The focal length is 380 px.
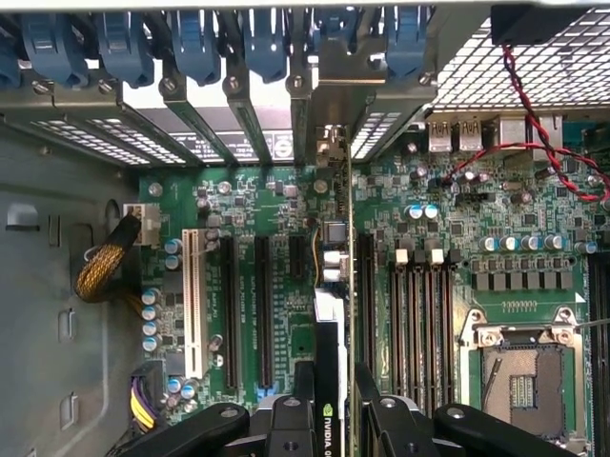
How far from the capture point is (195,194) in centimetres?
22.8

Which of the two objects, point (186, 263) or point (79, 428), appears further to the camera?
point (186, 263)

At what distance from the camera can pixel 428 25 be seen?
11.2cm

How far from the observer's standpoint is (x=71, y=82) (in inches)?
4.43

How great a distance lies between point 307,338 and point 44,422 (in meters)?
0.133

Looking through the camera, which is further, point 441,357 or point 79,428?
point 441,357

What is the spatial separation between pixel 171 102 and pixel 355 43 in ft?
0.201

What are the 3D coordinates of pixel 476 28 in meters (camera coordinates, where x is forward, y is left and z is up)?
(0.117, -0.054, 0.065)

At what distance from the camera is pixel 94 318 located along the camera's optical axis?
0.190 meters

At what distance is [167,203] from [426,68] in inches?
6.60

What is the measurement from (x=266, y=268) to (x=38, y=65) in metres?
0.149

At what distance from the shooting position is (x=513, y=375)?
8.96 inches

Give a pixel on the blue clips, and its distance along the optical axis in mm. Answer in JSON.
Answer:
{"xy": [196, 43], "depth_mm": 105}

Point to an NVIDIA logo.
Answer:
(329, 411)

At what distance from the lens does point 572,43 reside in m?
0.130

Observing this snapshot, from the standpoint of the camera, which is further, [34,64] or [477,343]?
[477,343]

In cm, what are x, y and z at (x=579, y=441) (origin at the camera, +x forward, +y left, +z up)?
(22.8, -16.9, -12.8)

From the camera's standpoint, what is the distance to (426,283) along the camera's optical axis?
0.743ft

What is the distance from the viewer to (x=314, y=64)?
4.65 inches
